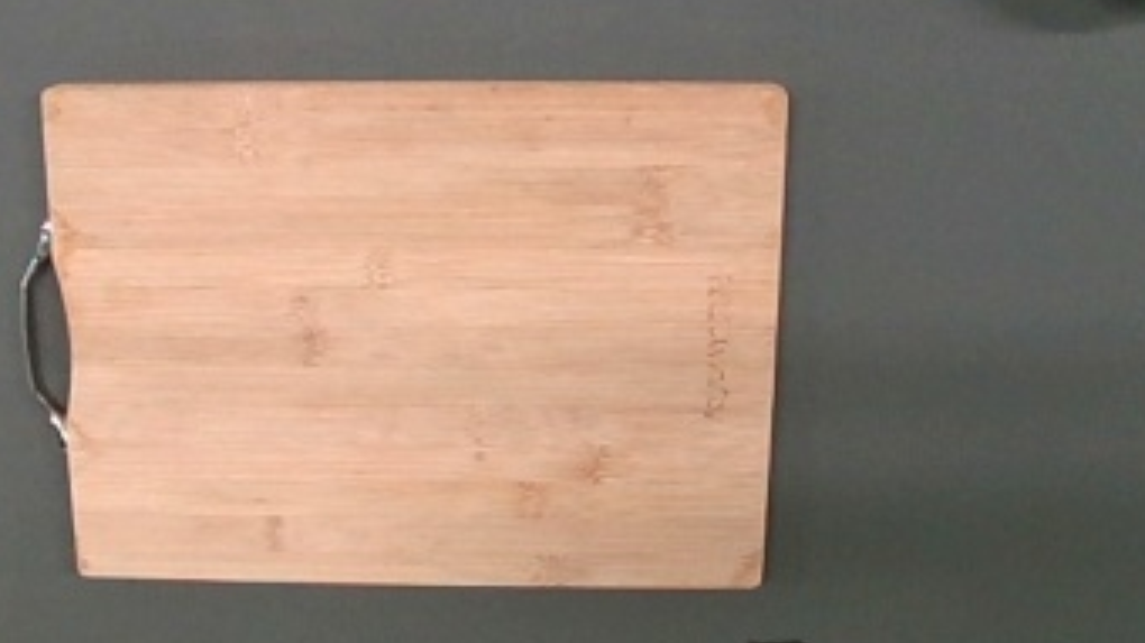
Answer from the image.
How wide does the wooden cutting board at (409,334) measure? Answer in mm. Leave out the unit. 327
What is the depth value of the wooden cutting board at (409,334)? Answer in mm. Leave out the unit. 602
